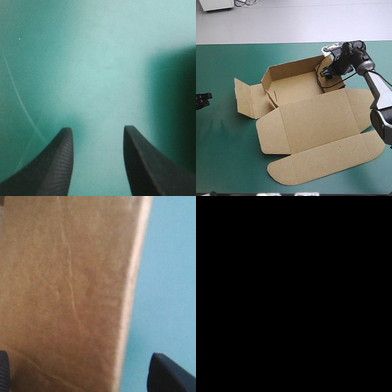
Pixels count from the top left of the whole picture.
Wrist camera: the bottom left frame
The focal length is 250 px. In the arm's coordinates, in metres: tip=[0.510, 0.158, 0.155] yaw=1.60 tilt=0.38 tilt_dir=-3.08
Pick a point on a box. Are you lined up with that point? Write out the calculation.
Box: at (67, 271)
Going straight down, the gripper lands at: (79, 369)
Error right in the picture ≈ -0.006 m
Error up in the picture ≈ 0.045 m
Picture right, in the arm's axes = (cos(yaw), sin(yaw)) = (cos(1.60), sin(1.60)) = (-0.029, 1.000)
Picture up, in the arm's axes = (-sin(yaw), cos(yaw)) = (-1.000, -0.029)
Move = error right × picture right + error up × picture up = -0.006 × (-0.029, 1.000) + 0.045 × (-1.000, -0.029) = (-0.045, -0.007) m
New position = tip + move = (0.510, 0.158) + (-0.045, -0.007) = (0.465, 0.151) m
Distance to move = √((-0.045)² + (-0.007)²) = 0.046 m
Lined up (within 0.02 m)? 0.046 ≥ 0.02, so no
